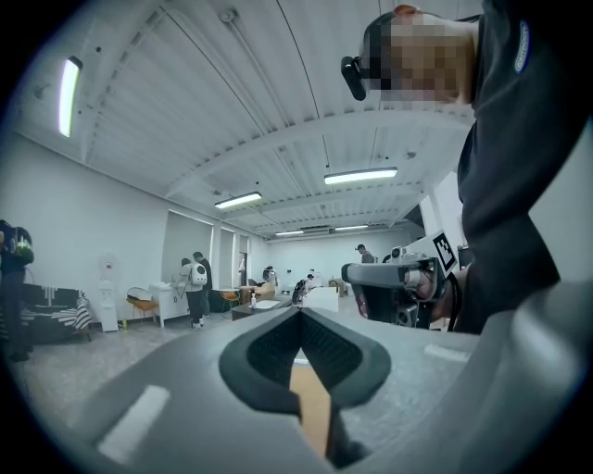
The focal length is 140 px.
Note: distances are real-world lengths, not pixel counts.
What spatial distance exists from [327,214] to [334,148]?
8.999ft

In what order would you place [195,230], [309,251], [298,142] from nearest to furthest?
[298,142], [195,230], [309,251]

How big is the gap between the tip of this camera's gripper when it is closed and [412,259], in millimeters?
156

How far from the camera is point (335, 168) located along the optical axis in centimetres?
229.9

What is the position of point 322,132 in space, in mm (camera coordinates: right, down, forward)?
(280, -1216, 1349)

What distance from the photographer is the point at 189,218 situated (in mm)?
3173

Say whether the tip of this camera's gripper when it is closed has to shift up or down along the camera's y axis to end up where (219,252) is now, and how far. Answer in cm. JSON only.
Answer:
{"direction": "down", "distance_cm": 34.3}

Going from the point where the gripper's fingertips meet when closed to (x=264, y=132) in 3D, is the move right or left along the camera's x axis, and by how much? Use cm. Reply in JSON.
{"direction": "left", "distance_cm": 44.2}

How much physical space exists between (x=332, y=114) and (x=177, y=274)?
4187 mm

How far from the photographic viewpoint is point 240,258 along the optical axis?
5105 mm

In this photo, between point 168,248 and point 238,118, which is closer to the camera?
point 238,118

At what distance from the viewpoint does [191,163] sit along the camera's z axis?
1833 mm

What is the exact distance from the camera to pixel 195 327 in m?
2.032

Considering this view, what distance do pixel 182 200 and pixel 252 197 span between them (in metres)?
1.910

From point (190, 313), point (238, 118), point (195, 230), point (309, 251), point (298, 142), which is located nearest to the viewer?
point (238, 118)

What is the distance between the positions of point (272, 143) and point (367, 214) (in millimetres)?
3975

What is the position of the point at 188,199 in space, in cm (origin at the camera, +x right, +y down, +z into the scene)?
(-273.4, -100.5, 289.6)

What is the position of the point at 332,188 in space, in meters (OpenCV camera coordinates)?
(0.756, -1.146, 2.967)

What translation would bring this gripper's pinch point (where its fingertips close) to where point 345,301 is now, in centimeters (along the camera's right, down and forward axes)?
(154.1, 199.3, 416.9)

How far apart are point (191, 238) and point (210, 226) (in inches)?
32.13

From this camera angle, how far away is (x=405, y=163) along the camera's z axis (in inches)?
77.06

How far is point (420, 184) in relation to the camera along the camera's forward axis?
2.493 meters

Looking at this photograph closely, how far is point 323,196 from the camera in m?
3.192

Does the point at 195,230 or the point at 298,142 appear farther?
the point at 195,230

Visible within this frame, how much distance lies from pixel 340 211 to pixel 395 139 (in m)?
2.786

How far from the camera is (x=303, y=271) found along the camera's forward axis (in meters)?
5.511

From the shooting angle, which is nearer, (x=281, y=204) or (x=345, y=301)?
(x=281, y=204)
